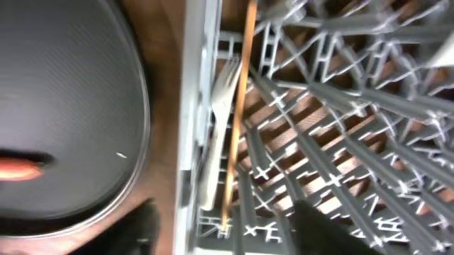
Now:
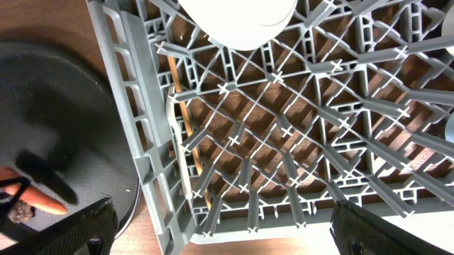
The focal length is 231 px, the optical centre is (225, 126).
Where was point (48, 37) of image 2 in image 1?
out of view
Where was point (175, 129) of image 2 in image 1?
[219, 121]
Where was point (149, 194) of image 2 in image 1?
[184, 220]
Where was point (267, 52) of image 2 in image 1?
[377, 60]
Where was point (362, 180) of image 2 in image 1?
[396, 226]
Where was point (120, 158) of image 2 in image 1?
[114, 130]
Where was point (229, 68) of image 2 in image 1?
[322, 63]
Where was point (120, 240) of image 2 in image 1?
[83, 228]
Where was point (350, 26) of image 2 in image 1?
out of view
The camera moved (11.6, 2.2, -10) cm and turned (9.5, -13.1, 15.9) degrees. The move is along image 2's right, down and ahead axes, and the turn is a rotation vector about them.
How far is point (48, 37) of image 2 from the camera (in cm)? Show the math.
In image 1: out of view, so can't triangulate
Depth by eye ≈ 34.3 cm
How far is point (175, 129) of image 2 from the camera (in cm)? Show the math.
In image 1: (219, 121)
Lens distortion: small
With the camera's turn undone = (219, 121) rotated by (-9.5, 13.1, -15.9) degrees = (276, 154)
Shift in x = 276 - 175 = 101 px
Pixels from centre = 276 - 225 = 51 px
Depth = (focal length · move right - pixels from centre · move ahead) / shift = (231 · 11.6 - 51 · (-10)) / 101 = (2679.6 - (-510)) / 101 = 3189.6 / 101 = 31.6 cm
